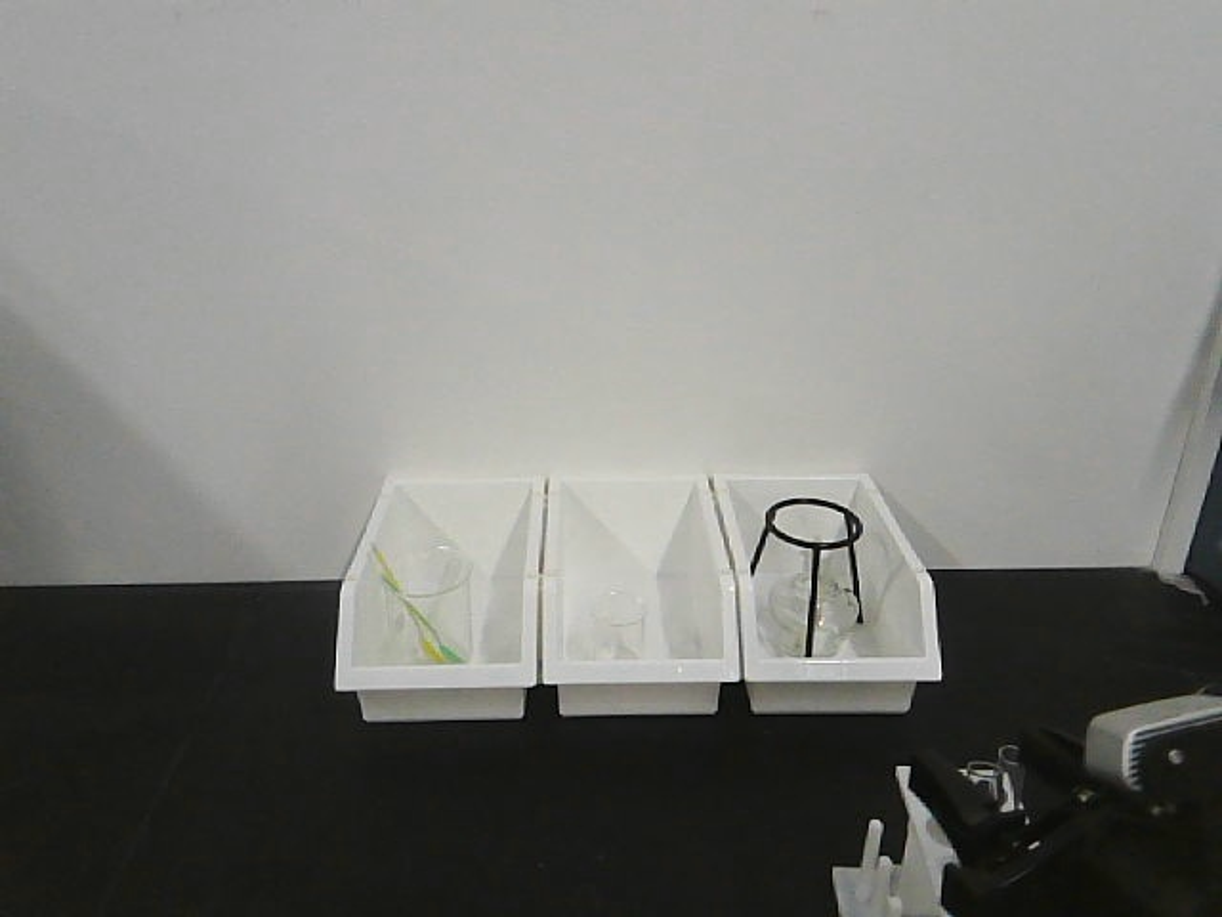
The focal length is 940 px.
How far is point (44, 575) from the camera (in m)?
0.938
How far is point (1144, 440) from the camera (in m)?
0.916
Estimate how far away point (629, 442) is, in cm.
90.0
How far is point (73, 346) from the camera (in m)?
0.844
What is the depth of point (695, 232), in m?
0.822
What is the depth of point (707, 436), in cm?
89.9
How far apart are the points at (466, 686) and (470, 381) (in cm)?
28.7
